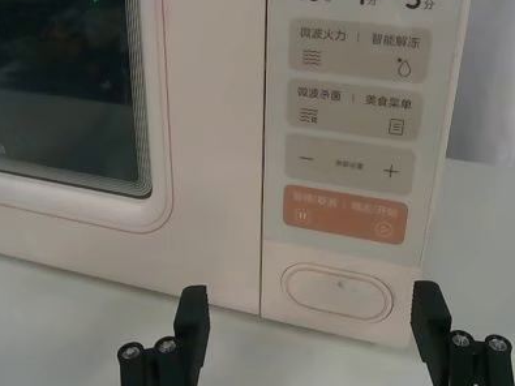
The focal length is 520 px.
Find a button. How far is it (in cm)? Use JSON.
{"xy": [322, 288], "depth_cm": 26.4}
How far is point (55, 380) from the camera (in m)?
0.256
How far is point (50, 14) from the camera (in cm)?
25.5
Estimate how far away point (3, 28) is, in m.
0.265
